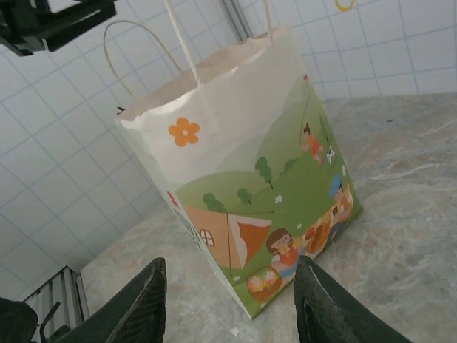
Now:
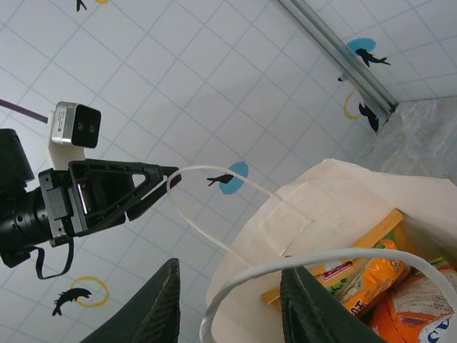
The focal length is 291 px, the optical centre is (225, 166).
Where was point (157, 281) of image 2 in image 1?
on the gripper
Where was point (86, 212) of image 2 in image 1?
[35, 6]
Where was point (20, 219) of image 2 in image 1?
moved
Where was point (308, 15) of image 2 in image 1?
[236, 9]
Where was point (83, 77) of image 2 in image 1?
out of view
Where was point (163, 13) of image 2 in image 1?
out of view
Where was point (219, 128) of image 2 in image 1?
[141, 68]
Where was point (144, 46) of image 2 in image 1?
out of view
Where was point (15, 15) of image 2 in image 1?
out of view
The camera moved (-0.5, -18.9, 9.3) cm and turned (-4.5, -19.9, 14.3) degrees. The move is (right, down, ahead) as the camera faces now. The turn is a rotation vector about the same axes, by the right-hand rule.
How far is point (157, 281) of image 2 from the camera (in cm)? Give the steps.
Match in image 1: it moves with the camera, so can't triangulate
Depth ~ 7.5 cm
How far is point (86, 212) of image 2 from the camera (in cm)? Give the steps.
Match in image 1: (35, 6)
Lens distortion: small
Corrected for the turn = (35, 6) rotated by (4.5, 19.9, -14.3) degrees = (121, 39)
Disparity in y = 39 - 212 = -173 px
Pixels from centre = 39 - 166 = -127 px
Depth = (focal length * move down - pixels from centre * move ahead) / disparity = (291 * (-18.9) - (-127) * 9.3) / (-173) = (-5499.9 - (-1181.1)) / (-173) = -4318.8 / (-173) = 25.0 cm
